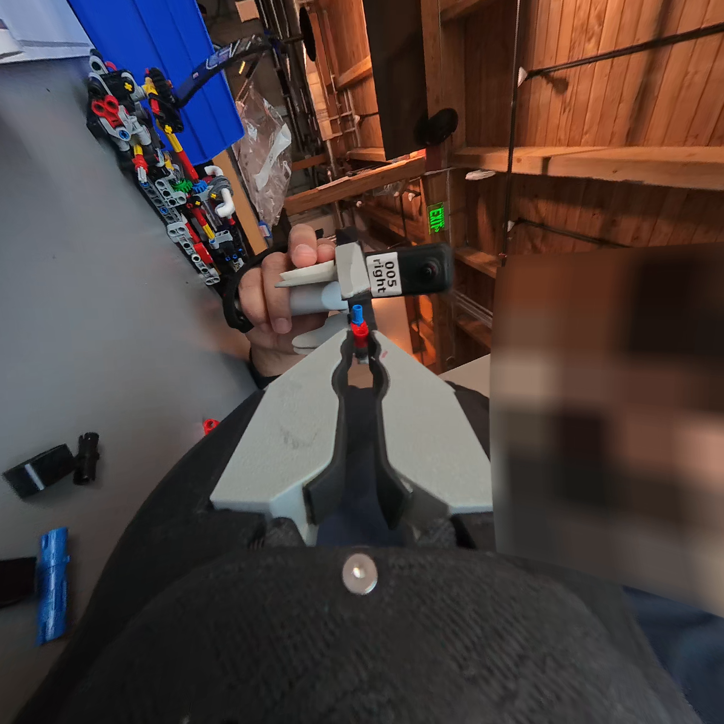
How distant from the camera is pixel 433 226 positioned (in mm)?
4235

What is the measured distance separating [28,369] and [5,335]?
0.44 inches

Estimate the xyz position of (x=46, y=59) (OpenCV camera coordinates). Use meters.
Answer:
(-0.190, -0.182, 0.183)

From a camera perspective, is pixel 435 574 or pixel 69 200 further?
pixel 69 200

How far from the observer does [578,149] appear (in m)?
2.52

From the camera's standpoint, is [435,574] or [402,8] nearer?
[435,574]

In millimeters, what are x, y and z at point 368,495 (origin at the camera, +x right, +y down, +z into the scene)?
(8, 146, 332)

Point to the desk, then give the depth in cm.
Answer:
[59,313], 11.5 cm

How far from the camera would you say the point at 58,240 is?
13.2 centimetres

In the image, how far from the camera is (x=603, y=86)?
2.26 meters

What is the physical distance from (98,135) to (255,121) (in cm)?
68.0

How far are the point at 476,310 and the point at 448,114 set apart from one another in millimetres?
2200

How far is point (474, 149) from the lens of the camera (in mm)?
3581

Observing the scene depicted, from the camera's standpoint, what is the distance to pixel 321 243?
0.786 feet

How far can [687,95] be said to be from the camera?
1.88 meters

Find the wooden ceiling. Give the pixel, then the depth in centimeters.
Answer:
(587, 117), 243.7 centimeters

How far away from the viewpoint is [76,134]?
185 millimetres

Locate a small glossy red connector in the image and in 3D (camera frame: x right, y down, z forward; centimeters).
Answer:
(359,332), at (-0.1, -1.3, 13.6)

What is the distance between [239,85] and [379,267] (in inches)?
221.29

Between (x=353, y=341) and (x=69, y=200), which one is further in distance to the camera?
(x=69, y=200)
